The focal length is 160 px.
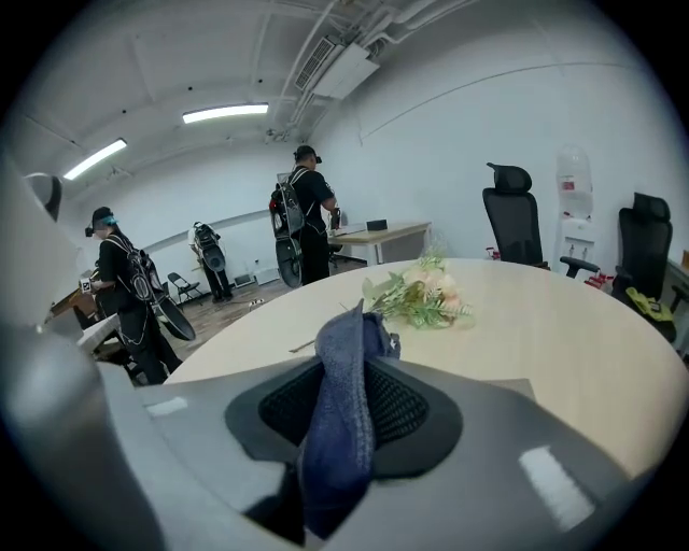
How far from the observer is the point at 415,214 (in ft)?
6.422

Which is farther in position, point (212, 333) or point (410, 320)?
point (212, 333)

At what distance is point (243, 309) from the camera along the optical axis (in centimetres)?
216.3

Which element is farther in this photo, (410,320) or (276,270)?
(276,270)

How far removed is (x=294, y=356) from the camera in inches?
9.38

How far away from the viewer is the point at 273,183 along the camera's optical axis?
3.206 metres

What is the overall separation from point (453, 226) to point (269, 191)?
3.579 metres

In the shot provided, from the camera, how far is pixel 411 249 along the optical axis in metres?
2.088

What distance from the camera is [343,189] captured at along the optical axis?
2.965m

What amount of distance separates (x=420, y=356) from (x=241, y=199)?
395.5cm

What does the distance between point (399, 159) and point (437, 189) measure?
26.41 inches

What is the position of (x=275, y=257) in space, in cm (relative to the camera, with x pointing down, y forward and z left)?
(-42.0, 368.0, 166.4)

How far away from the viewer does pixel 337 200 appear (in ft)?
10.675

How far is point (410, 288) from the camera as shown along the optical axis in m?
0.246

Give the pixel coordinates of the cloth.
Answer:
(342,400)

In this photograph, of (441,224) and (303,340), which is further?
(441,224)

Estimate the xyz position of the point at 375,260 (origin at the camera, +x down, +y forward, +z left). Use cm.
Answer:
(-12.5, 138.8, -26.0)

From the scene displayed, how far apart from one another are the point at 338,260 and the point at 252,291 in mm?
2028
